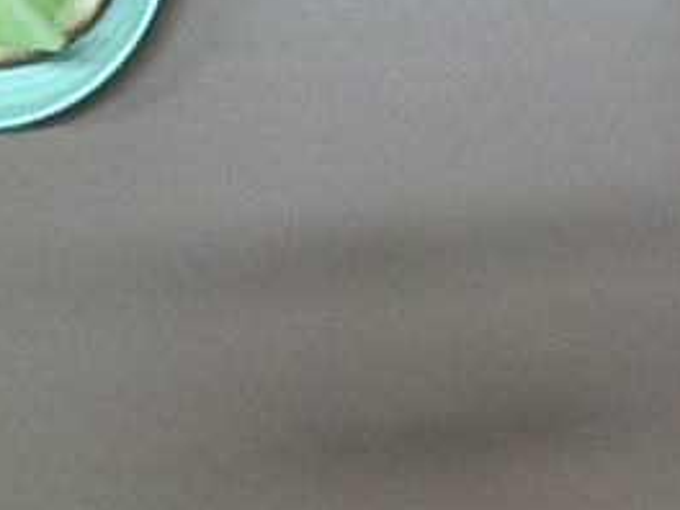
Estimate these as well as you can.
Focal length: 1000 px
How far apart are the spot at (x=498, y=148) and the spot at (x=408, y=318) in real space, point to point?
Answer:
~9.7 cm
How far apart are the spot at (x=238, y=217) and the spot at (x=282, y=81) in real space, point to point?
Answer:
~7.0 cm
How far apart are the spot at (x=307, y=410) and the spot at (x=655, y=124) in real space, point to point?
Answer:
~22.9 cm
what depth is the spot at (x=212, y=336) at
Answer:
~52.1 cm
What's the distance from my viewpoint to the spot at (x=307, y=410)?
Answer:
~52.5 cm
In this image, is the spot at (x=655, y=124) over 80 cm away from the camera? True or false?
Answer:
false
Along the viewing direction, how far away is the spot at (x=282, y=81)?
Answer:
~49.2 cm
